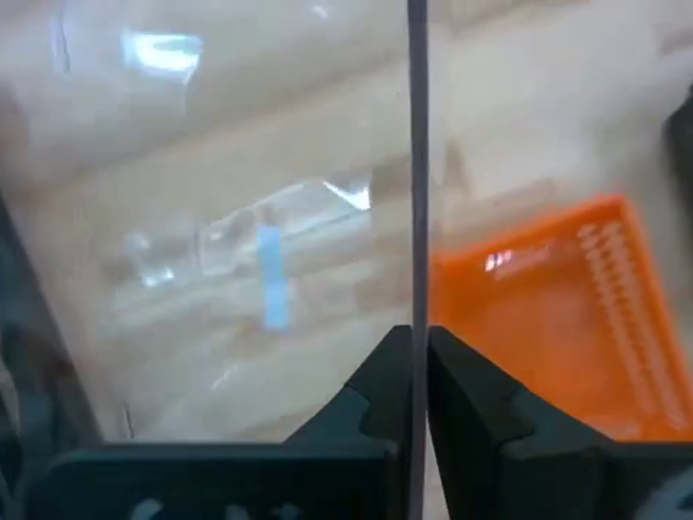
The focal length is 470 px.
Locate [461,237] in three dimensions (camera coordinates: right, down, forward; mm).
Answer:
(74, -14, 295)

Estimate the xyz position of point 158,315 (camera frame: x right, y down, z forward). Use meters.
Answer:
(-0.123, 0.037, 0.315)

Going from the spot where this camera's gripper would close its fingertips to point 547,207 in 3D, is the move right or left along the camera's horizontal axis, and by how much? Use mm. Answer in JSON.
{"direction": "right", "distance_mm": 111}

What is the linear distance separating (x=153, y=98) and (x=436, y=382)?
281mm

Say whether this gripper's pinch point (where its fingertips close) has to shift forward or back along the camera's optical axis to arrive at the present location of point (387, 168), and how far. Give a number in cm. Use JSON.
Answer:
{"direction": "forward", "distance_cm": 18.6}

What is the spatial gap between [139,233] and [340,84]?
0.16m

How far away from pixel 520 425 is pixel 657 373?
292 millimetres

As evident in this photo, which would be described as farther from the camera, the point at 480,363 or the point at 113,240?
the point at 113,240

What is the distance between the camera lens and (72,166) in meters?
0.31

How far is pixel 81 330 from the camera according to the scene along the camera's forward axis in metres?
0.32

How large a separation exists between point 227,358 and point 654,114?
31.5cm

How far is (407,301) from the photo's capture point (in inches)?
11.94

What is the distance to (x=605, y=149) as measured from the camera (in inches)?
11.15

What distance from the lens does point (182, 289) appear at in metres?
0.31

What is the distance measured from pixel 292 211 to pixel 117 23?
0.511 ft

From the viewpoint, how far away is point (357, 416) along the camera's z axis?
0.06 metres

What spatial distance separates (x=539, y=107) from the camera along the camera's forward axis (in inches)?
11.17

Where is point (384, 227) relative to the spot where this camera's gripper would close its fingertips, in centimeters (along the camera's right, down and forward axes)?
(0.8, -4.1, 19.0)

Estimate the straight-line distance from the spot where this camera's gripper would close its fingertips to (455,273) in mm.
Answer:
196

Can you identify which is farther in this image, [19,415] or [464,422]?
[19,415]

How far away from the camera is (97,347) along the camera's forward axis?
320 mm

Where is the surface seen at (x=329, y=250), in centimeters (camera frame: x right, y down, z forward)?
(-1.0, -0.6, 30.3)

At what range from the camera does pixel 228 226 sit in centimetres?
30.5

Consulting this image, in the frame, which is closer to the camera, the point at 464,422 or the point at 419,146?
the point at 464,422

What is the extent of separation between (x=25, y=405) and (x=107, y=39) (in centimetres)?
23.6
